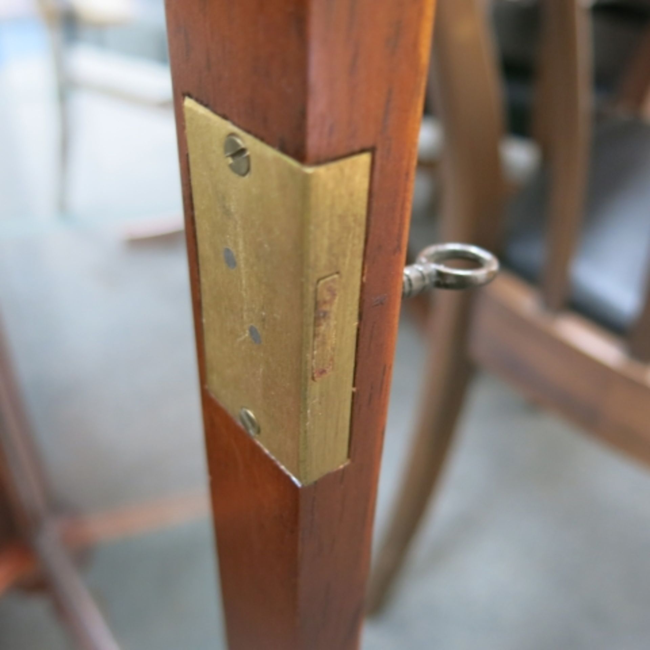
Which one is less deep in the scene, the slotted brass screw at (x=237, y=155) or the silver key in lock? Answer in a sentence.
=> From the camera's viewpoint, the closer of the slotted brass screw at (x=237, y=155) and the silver key in lock is the slotted brass screw.
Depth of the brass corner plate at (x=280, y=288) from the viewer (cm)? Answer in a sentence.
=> The distance from the camera to the brass corner plate at (x=280, y=288) is 19.1 centimetres.
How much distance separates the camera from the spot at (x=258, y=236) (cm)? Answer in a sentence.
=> The estimated depth of the spot at (x=258, y=236) from the camera is 19.0 centimetres.
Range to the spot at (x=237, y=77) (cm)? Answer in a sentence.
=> The spot at (x=237, y=77) has a depth from the camera of 18.3 centimetres.
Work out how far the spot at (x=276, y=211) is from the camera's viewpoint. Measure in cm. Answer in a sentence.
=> The depth of the spot at (x=276, y=211) is 18.3 centimetres.
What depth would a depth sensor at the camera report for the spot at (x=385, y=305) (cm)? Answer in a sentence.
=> From where the picture was taken, the spot at (x=385, y=305) is about 20.1 centimetres away.
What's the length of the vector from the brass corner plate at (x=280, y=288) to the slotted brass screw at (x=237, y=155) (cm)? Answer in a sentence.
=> The direct distance between the brass corner plate at (x=280, y=288) and the slotted brass screw at (x=237, y=155) works out to 2.6 centimetres.
